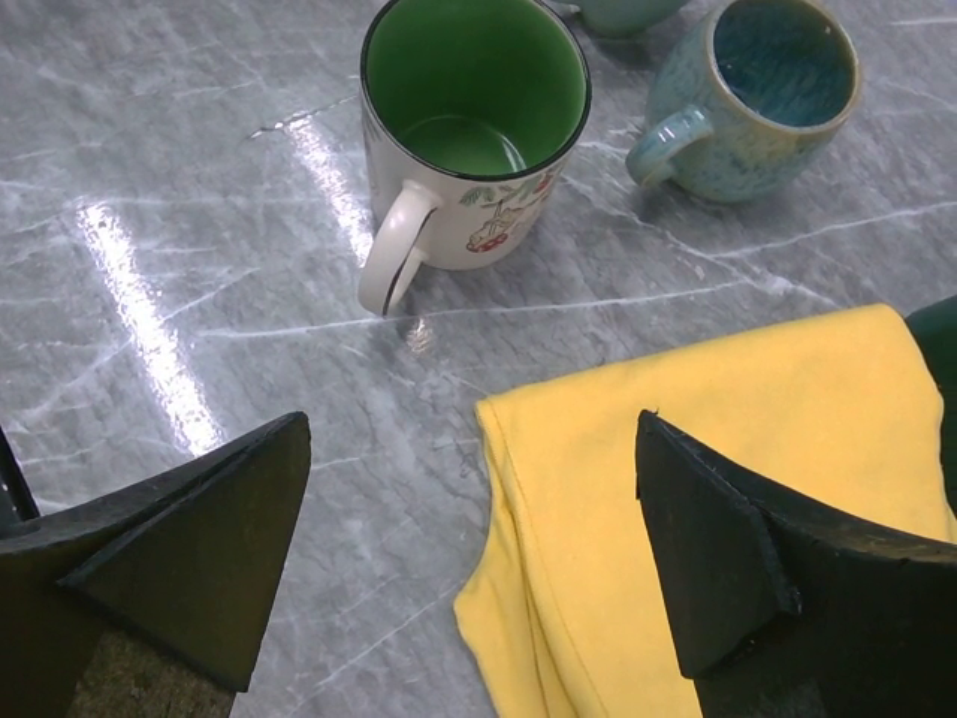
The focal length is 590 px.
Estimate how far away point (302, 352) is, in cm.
32.4
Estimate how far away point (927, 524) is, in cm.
31.8
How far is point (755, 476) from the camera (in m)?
0.100
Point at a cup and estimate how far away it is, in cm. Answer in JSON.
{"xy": [476, 89], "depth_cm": 32.7}
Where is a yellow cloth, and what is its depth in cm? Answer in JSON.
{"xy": [826, 403], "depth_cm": 32.8}
